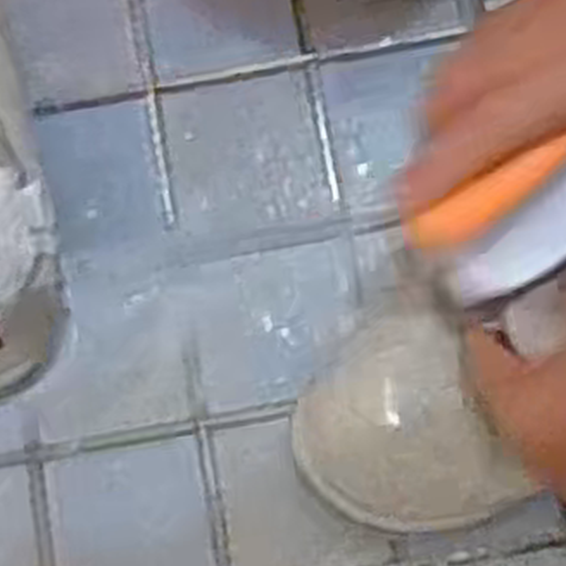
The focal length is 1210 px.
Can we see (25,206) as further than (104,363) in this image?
No

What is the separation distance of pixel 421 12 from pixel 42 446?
0.836 ft

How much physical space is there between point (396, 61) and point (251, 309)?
0.423 ft

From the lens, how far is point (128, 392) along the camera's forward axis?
52.9cm

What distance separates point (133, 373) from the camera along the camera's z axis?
0.531 m

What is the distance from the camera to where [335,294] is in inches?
20.84

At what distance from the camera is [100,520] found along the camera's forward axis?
1.704ft

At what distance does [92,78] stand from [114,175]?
0.045 metres

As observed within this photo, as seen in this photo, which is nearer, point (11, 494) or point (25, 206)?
point (25, 206)

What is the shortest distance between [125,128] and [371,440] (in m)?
0.181

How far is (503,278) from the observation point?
1.422 ft

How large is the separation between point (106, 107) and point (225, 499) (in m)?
0.182

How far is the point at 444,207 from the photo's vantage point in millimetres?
407

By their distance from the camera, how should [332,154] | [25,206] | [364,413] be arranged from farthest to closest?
[332,154]
[364,413]
[25,206]

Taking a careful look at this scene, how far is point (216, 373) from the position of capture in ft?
1.736

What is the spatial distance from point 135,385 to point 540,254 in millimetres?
194

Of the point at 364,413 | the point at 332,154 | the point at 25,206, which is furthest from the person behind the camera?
the point at 332,154

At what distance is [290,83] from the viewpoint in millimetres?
541

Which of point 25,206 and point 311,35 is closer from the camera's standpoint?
point 25,206

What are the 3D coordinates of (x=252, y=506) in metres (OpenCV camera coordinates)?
(-0.013, 0.095, 0.516)

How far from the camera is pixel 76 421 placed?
528mm

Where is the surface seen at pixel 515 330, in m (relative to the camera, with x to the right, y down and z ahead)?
(0.088, 0.018, 0.452)

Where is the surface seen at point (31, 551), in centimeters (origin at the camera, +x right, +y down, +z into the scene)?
(-10.6, 11.4, 51.9)
